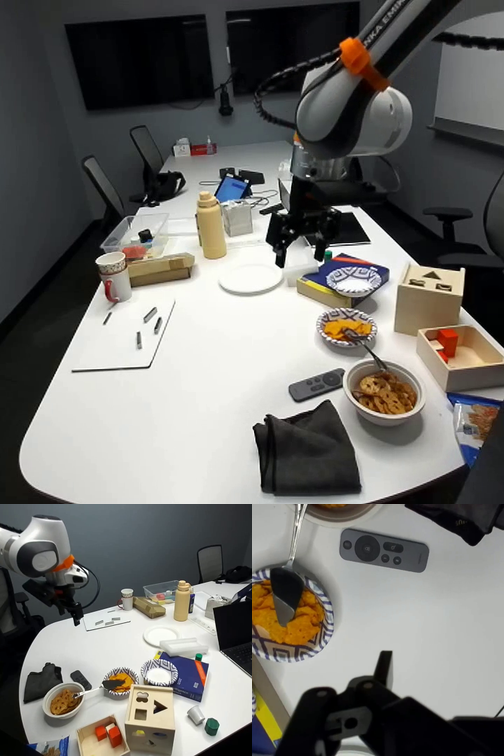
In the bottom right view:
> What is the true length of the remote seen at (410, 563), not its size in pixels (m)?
It's 0.140 metres long.
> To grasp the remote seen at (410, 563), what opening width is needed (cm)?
Looks like 4.8 centimetres.
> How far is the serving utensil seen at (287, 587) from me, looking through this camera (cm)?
About 36.8 centimetres.
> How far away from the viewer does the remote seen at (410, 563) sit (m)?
About 0.423 metres.
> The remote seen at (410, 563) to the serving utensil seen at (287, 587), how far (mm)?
190 millimetres
